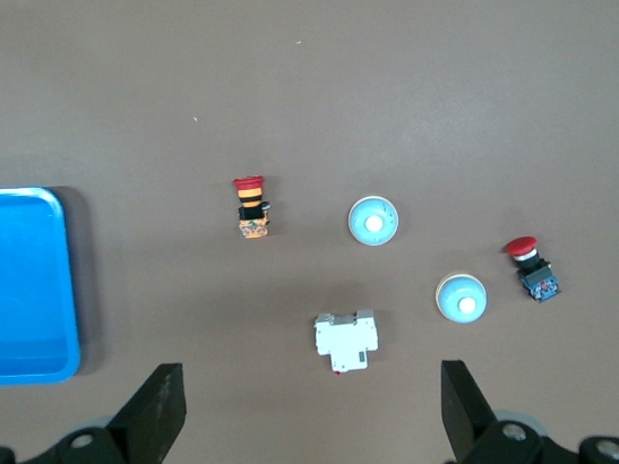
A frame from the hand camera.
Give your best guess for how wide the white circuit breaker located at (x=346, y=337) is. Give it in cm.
7.8 cm, roughly.
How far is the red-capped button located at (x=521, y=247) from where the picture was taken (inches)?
21.4 in or so.
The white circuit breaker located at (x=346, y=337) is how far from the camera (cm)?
Depth: 55.6 cm.
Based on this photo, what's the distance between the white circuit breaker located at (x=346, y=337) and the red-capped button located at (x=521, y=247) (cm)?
Estimated: 24.6 cm.
